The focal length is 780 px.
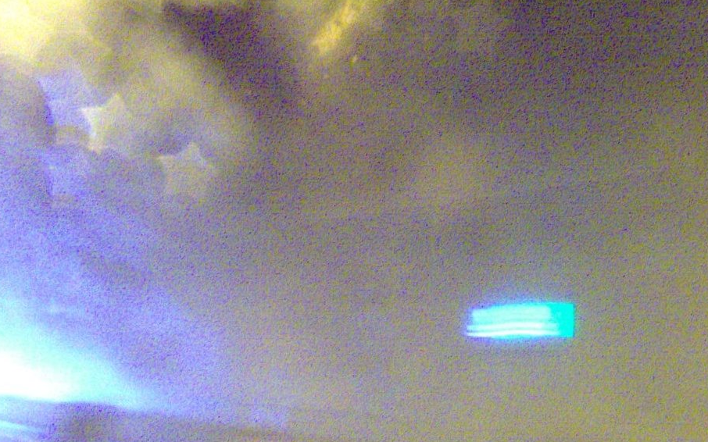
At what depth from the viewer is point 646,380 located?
20.0ft

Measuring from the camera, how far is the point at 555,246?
6.92 meters

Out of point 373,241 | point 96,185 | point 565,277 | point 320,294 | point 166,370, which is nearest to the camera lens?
point 565,277

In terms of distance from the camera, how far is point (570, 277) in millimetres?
6771

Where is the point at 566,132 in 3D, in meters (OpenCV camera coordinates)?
(1.88, -0.76, 6.84)

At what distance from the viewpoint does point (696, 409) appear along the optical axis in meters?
5.75

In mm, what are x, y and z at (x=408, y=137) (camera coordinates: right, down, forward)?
(575, -838, 8201)

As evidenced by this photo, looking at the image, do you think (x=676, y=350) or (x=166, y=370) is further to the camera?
(x=166, y=370)

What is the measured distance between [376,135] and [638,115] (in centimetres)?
299

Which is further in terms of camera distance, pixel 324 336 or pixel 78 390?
pixel 78 390

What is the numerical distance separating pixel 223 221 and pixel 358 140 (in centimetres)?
292

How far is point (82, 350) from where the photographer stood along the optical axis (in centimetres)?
1367

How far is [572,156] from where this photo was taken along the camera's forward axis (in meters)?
6.76

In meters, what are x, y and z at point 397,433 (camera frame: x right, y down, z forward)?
(0.45, 2.15, 7.93)

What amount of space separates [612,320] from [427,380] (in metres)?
2.12

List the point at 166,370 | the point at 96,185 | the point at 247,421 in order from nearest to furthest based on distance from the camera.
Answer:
the point at 247,421 → the point at 166,370 → the point at 96,185

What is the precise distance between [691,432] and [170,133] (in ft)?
26.4

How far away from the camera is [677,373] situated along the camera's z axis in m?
5.92

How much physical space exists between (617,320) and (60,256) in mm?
11166

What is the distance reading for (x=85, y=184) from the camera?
13.4 metres

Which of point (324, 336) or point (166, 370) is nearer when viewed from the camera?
point (324, 336)

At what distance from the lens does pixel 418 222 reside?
8.11 meters

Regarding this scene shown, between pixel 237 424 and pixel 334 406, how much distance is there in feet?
5.84
